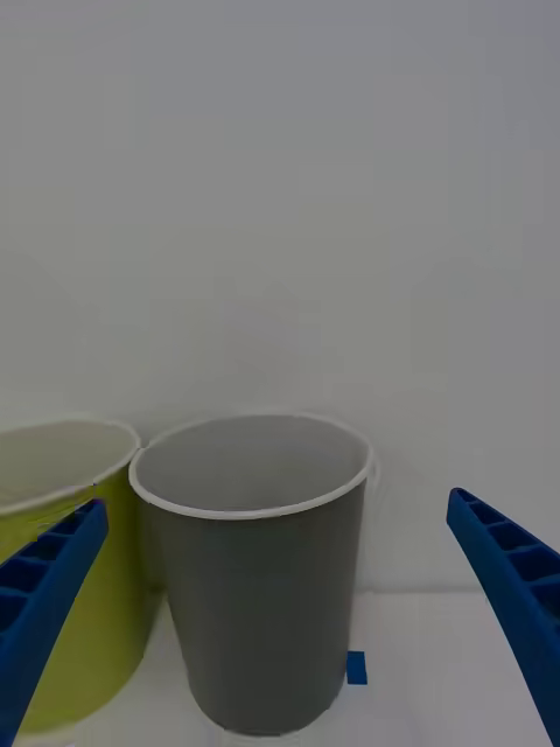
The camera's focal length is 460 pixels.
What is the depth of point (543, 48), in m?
0.403
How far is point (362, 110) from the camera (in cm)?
42.4
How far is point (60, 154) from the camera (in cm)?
44.6
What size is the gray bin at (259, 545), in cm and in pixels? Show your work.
Physical span ≈ 28.2 cm
Edges: (237, 416), (322, 711)
Apparent span = √((322 − 237)² + (711 − 416)²) = 307 px
